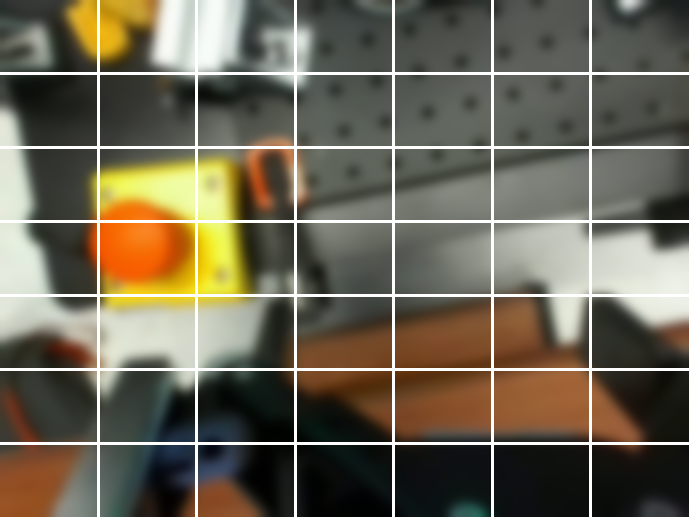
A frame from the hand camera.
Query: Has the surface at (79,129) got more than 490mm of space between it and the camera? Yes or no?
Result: no
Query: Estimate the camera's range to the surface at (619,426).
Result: roughly 273mm
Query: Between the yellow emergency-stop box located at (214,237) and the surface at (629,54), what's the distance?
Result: roughly 254mm
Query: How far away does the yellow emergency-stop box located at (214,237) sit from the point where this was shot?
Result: roughly 274mm
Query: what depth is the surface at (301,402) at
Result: roughly 97mm
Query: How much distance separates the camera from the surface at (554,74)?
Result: roughly 304mm
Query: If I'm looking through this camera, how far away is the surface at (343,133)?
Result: roughly 317mm
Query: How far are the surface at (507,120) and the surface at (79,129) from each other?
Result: roughly 257mm
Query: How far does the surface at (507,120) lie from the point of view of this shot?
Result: roughly 305mm
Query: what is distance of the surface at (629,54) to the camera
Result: roughly 302mm
